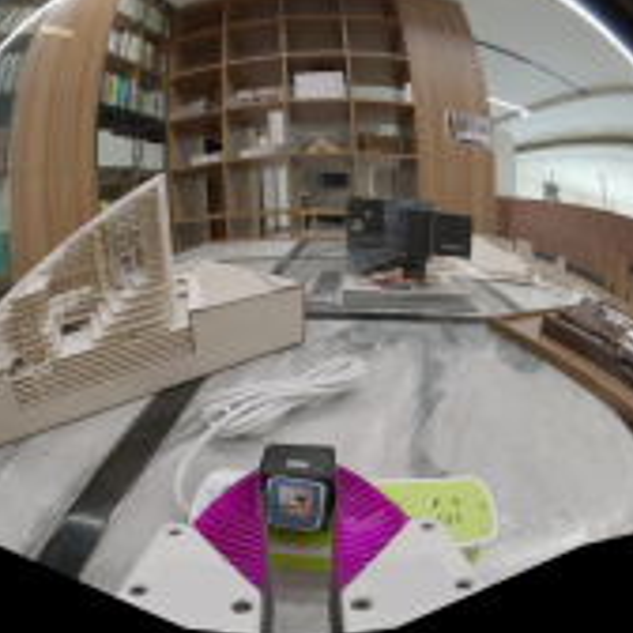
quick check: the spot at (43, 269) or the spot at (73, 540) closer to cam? the spot at (73, 540)
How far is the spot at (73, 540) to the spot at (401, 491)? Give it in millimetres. 243 millimetres
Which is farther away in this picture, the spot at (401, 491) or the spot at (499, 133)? the spot at (499, 133)
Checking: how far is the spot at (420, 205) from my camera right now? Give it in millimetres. 746 millimetres
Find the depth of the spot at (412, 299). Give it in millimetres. 673 millimetres
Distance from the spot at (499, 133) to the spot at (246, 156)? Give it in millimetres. 6488 millimetres
